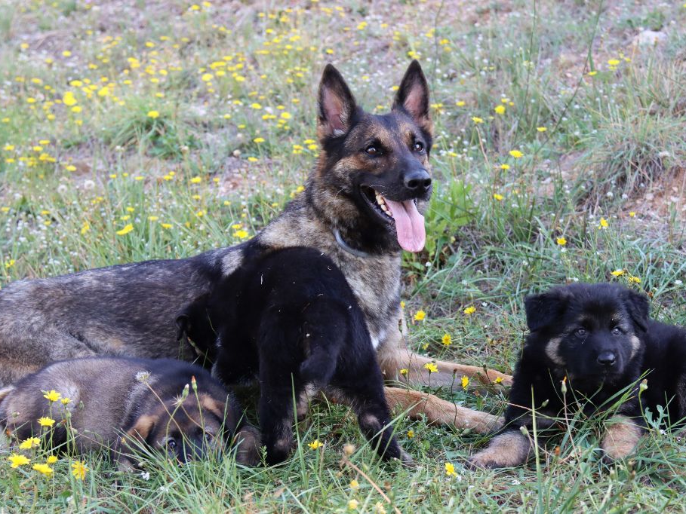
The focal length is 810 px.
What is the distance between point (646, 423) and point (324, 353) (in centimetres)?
158

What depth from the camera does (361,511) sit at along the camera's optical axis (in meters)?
3.15

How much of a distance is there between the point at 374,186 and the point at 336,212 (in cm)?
32

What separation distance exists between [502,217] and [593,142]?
115 cm

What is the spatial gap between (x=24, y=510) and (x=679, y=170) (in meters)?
5.08

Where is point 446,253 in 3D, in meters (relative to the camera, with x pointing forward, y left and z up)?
(6.13, -0.78, 0.03)

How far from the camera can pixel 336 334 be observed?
3727 millimetres

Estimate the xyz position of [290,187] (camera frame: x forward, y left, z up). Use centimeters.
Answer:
(680, 44, 59)

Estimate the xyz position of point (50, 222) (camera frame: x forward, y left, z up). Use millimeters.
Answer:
(6787, 2452, 288)

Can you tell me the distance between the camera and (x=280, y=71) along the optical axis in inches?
346

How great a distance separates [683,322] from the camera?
4.98 meters

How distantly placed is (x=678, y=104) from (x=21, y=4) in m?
9.47

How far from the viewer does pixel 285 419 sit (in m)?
3.71

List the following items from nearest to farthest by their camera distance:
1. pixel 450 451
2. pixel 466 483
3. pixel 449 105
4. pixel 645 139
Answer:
pixel 466 483 < pixel 450 451 < pixel 645 139 < pixel 449 105

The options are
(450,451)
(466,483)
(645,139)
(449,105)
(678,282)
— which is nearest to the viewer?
(466,483)

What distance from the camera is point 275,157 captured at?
736cm

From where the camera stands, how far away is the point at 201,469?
3533mm

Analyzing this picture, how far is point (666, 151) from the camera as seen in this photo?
243 inches

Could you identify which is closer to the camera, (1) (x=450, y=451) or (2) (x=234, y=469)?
(2) (x=234, y=469)

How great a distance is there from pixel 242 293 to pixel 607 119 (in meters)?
3.73

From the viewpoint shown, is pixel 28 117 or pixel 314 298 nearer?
pixel 314 298

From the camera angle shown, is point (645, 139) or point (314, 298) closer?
point (314, 298)

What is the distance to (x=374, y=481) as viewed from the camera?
348 centimetres
